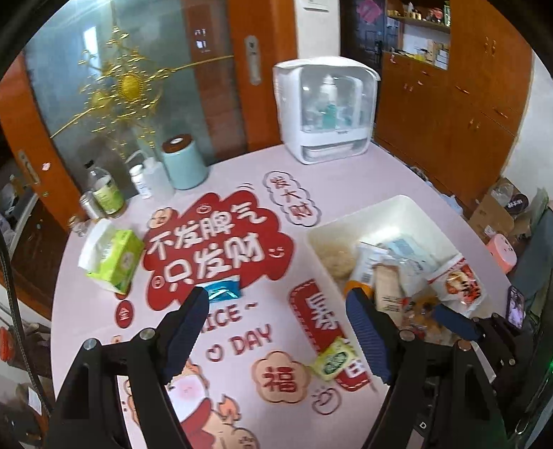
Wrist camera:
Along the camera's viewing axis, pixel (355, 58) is 2221 millimeters out.
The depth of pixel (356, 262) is 355 millimeters.
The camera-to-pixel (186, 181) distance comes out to 564 millimeters.
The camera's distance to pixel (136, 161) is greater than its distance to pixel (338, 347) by 279 millimeters.
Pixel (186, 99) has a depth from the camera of 527 millimeters.
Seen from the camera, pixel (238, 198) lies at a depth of 539 millimeters.
